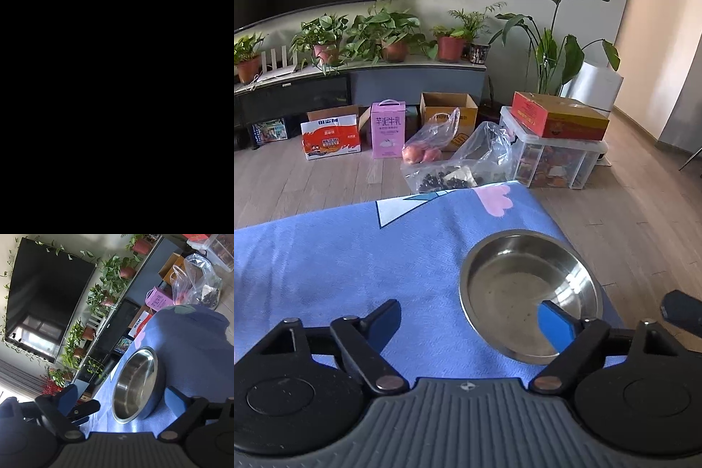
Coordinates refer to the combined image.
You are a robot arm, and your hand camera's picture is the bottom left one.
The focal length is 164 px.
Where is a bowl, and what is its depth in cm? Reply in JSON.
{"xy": [135, 387], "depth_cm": 24.5}
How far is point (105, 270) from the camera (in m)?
1.180
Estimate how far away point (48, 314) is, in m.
1.630
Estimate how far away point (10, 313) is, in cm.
161.3
